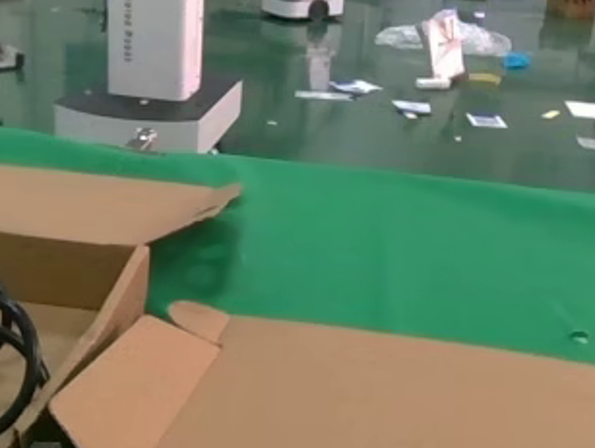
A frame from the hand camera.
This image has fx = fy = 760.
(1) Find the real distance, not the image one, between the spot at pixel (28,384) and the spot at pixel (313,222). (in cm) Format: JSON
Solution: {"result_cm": 32.3}
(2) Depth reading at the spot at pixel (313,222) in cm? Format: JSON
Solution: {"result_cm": 67.1}
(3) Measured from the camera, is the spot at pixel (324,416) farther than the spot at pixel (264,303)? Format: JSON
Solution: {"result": false}
